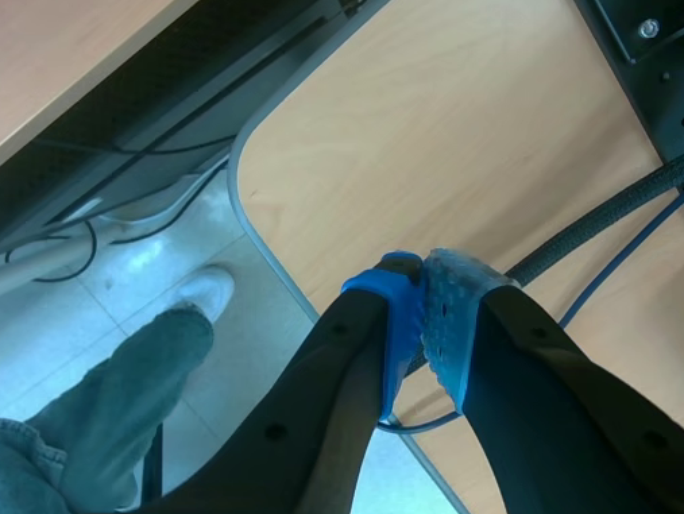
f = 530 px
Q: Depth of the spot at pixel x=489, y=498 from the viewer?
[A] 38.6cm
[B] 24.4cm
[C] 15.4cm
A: [A]
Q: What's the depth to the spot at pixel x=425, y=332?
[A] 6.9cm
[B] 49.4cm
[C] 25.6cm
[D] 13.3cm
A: [D]
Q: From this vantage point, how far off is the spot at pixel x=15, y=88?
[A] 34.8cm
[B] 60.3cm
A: [A]
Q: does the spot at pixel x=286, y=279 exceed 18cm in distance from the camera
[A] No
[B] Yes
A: [B]
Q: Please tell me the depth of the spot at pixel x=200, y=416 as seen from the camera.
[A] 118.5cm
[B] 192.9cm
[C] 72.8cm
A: [A]
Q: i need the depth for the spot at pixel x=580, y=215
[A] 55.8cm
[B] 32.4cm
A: [B]
